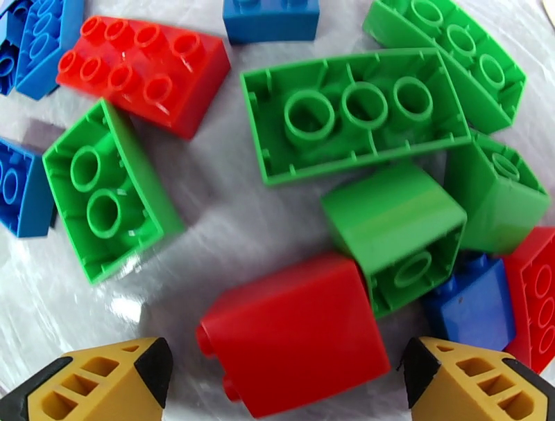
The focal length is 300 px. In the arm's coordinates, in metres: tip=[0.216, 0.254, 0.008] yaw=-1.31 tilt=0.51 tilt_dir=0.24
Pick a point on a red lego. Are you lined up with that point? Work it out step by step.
Red lego: at (160, 72)
Where the gripper would land: (291, 357)
Gap right in the image ~ -0.040 m
Gap up in the image ~ 0.092 m
Image right, in the arm's axes = (cos(yaw), sin(yaw)) = (cos(-1.31), sin(-1.31)) = (0.258, -0.966)
Image up, in the arm's axes = (-sin(yaw), cos(yaw)) = (0.966, 0.258)
Move = gap right * image right + gap up * image up = -0.040 * (0.258, -0.966) + 0.092 * (0.966, 0.258) = (0.079, 0.062) m
Target = tip + move = (0.216, 0.254) + (0.079, 0.062) = (0.295, 0.316) m
Length of the move = sqrt(0.079**2 + 0.062**2) = 0.100 m
Lined up (within 0.02 m)? 0.100 >= 0.02, so no
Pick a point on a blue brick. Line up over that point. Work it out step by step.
Blue brick: at (253, 21)
Where the gripper would land: (291, 357)
Gap right in the image ~ -0.012 m
Gap up in the image ~ 0.112 m
Image right, in the arm's axes = (cos(yaw), sin(yaw)) = (cos(-1.31), sin(-1.31)) = (0.258, -0.966)
Image up, in the arm's axes = (-sin(yaw), cos(yaw)) = (0.966, 0.258)
Move = gap right * image right + gap up * image up = -0.012 * (0.258, -0.966) + 0.112 * (0.966, 0.258) = (0.105, 0.040) m
Target = tip + move = (0.216, 0.254) + (0.105, 0.040) = (0.321, 0.294) m
Length of the move = sqrt(0.105**2 + 0.040**2) = 0.112 m
Lined up before moving (within 0.02 m)? 0.112 >= 0.02, so no
